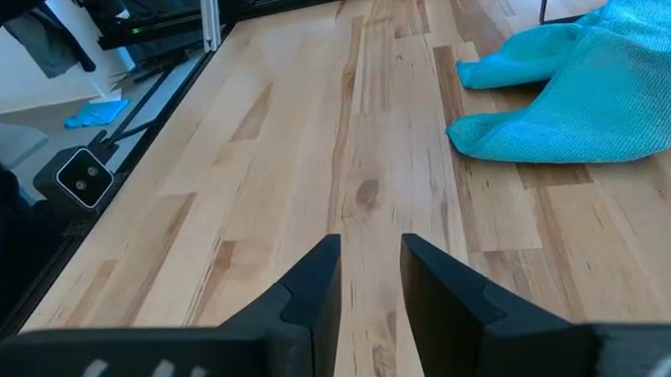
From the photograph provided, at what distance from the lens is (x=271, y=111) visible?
407mm

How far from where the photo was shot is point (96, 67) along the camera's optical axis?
100.78 inches

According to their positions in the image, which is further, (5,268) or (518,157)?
(5,268)

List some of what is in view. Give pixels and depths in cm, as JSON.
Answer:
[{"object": "crumpled light blue cloth", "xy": [574, 104], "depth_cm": 26.9}]

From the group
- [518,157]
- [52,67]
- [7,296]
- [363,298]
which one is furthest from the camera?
[52,67]

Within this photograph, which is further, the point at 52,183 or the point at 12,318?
the point at 52,183

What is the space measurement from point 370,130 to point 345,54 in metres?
0.17

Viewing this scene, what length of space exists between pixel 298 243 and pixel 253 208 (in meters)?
0.06

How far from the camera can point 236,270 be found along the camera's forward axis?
264 millimetres

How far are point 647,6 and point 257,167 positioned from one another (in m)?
0.41

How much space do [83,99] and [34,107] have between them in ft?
1.40

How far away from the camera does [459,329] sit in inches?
2.63

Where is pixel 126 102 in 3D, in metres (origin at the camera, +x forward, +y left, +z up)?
(2.532, 1.412, 0.584)

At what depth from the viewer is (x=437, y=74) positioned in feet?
1.25

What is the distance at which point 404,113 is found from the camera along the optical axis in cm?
34.7

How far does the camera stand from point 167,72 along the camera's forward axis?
2.77 meters

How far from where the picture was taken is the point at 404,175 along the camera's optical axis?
0.29 m

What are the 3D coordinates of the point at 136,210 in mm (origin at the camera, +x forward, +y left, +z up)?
(340, 180, -20)
